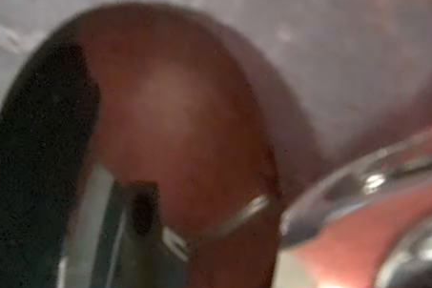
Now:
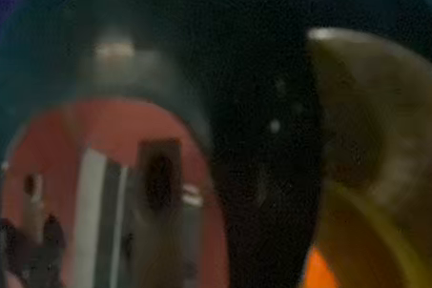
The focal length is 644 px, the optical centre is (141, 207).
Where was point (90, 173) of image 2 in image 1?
moved
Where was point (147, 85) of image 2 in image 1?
moved
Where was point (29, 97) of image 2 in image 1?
moved
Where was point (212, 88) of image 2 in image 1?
moved
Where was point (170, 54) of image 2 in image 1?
moved
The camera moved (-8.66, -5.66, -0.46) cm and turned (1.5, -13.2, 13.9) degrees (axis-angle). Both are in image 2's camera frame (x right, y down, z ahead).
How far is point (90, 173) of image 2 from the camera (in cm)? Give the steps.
In image 1: it moved, so can't triangulate
Depth by eye ~ 7.8 cm
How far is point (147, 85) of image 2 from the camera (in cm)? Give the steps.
In image 1: it moved, so can't triangulate
Depth by eye ~ 7.6 cm
